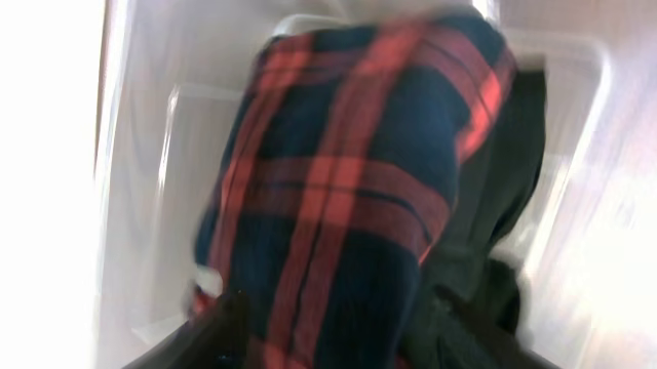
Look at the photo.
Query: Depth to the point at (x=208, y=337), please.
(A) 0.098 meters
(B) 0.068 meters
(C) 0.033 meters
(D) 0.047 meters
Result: (B) 0.068 meters
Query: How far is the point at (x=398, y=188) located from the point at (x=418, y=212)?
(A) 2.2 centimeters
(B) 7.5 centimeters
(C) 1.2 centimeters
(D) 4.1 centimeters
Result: (C) 1.2 centimeters
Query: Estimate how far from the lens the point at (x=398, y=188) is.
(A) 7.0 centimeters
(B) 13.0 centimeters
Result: (B) 13.0 centimeters
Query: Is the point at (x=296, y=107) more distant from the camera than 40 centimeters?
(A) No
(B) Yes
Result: (A) No
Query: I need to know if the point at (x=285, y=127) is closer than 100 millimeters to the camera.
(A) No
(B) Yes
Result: (A) No
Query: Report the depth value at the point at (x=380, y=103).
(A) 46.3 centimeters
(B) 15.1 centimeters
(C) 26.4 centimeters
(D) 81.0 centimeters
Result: (B) 15.1 centimeters
